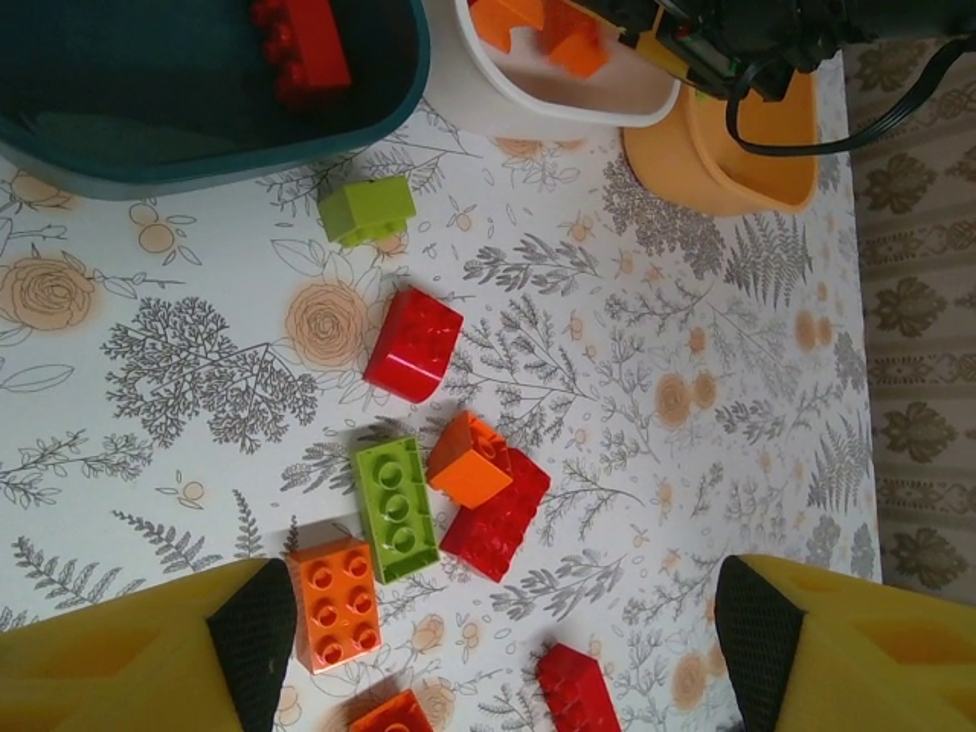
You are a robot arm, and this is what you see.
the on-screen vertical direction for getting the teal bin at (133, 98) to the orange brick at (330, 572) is down
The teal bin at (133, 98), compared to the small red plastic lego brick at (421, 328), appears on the left side in the image.
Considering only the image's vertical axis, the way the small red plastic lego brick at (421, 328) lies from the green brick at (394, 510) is up.
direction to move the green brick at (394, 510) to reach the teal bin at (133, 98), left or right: left
